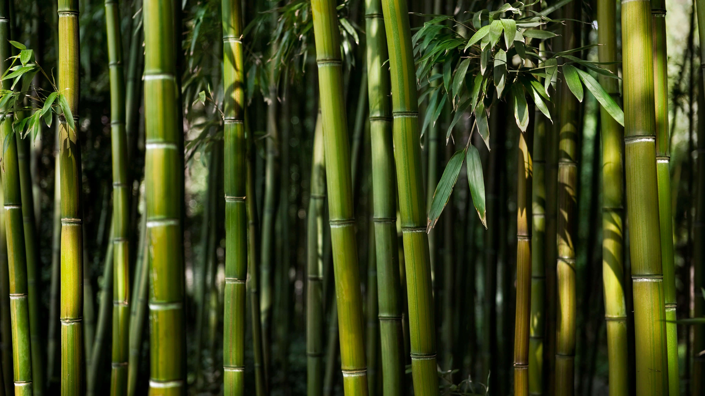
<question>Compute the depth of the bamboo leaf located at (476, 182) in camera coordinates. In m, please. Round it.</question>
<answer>1.50 m.</answer>
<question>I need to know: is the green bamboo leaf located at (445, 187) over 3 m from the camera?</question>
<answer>No.</answer>
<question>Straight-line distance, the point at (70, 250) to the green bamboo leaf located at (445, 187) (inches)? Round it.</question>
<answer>32 in.</answer>
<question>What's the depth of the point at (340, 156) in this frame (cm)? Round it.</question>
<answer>152 cm.</answer>
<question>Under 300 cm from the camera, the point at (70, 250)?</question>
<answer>Yes.</answer>
